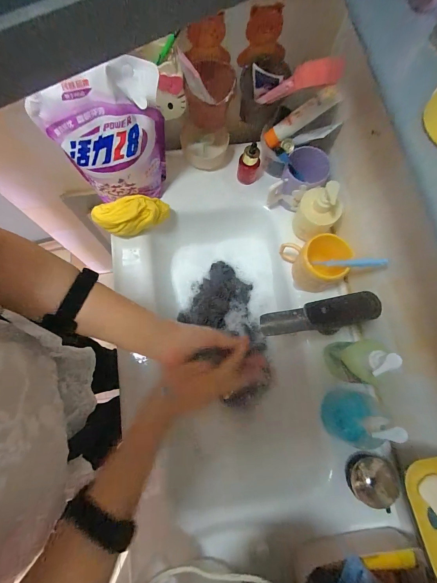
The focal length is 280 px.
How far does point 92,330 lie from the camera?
0.339 m

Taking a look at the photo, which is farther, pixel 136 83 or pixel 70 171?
pixel 70 171

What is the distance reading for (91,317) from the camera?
333 millimetres

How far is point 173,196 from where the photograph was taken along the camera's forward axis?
653 millimetres

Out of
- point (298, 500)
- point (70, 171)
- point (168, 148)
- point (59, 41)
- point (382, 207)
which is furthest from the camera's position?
point (70, 171)

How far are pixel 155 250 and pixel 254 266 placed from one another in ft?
0.774

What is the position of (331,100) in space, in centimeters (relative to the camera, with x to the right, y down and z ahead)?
(21.0, -35.3, 51.1)

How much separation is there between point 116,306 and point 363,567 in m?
0.512

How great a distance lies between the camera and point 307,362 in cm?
61.1

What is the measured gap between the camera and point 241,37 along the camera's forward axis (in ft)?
1.553

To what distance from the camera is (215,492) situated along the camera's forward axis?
53.0 cm

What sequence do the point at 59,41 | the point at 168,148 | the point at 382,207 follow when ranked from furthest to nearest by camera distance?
the point at 168,148 > the point at 382,207 > the point at 59,41

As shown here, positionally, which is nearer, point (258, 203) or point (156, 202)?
point (156, 202)

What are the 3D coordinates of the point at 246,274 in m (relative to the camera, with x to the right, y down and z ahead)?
(0.069, -0.041, 0.673)

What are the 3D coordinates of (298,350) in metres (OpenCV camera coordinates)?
(0.181, 0.133, 0.618)

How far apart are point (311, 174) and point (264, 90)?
173mm

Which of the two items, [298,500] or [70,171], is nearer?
[298,500]

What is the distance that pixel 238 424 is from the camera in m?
0.616

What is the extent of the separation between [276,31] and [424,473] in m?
0.709

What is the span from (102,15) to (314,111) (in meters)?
0.437

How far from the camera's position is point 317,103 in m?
0.530

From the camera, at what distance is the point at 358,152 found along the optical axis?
0.569m

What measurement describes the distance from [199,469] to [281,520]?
6.88 inches
